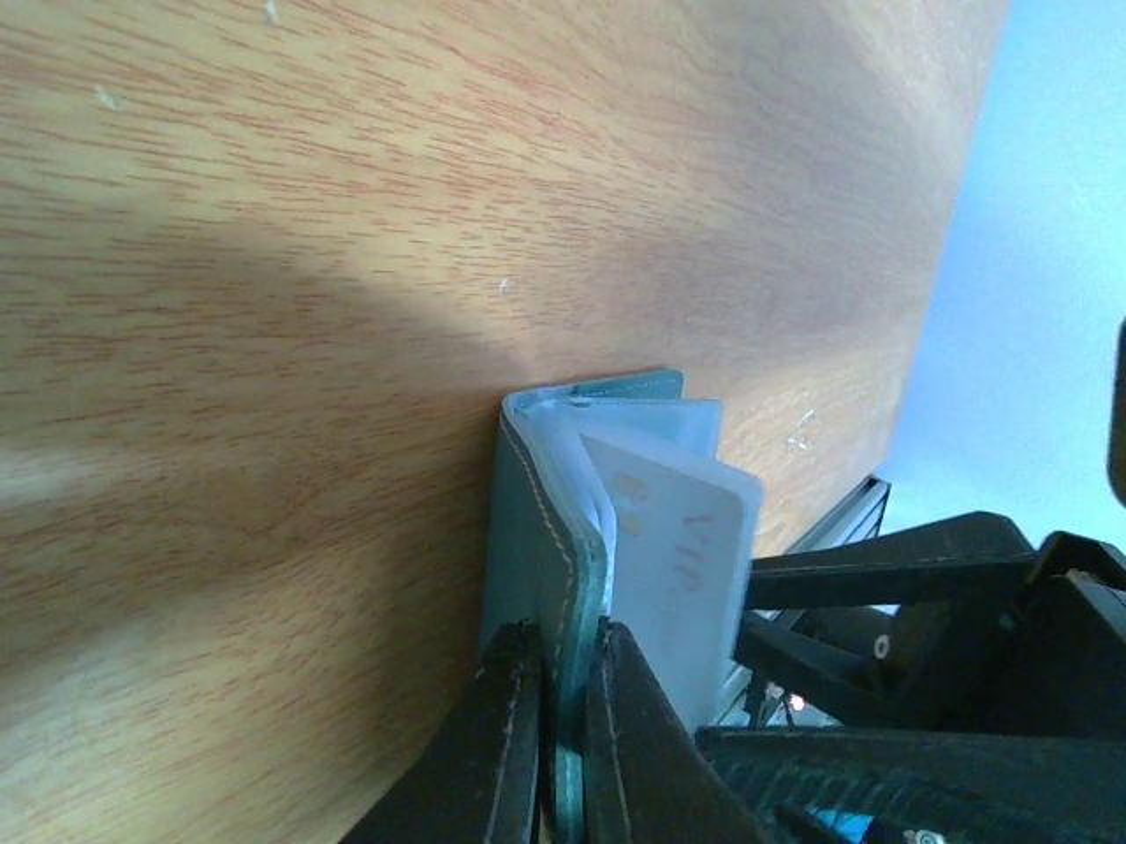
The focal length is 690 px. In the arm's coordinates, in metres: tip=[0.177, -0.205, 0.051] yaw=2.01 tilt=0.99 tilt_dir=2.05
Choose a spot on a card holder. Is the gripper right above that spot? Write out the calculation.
Card holder: pixel (537, 528)
Spot straight below the gripper: (348, 555)
Offset right in the image ~ 0.011 m
Offset up in the image ~ 0.011 m
Image right, in the arm's axes = (cos(yaw), sin(yaw)) = (cos(2.01), sin(2.01)) = (-0.425, 0.905)
Image up, in the arm's axes = (-sin(yaw), cos(yaw)) = (-0.905, -0.425)
Move = offset right * image right + offset up * image up = 0.011 * (-0.425, 0.905) + 0.011 * (-0.905, -0.425) = (-0.015, 0.005) m
New position = tip + move = (0.177, -0.205) + (-0.015, 0.005) = (0.162, -0.200) m
Length of the move = sqrt((-0.015)**2 + 0.005**2) = 0.016 m
Lined up (within 0.02 m)? 0.016 < 0.02, so yes
